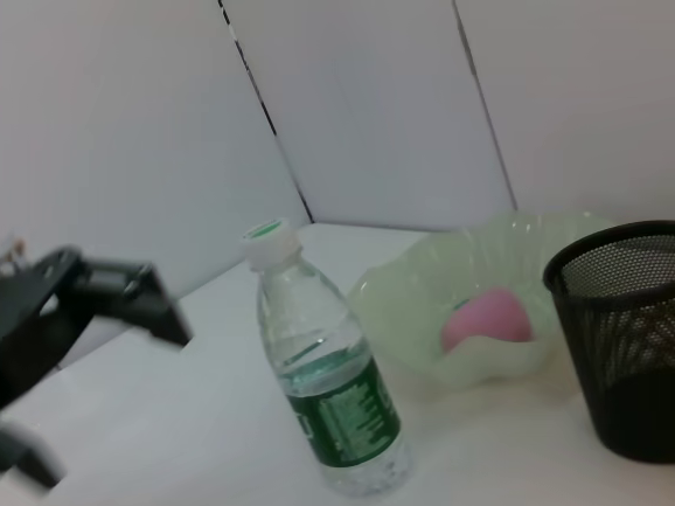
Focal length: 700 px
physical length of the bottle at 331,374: 7.0 in
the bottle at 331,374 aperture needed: 2.3 in
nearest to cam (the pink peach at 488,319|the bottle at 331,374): the bottle
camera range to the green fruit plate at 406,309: 23.4 in
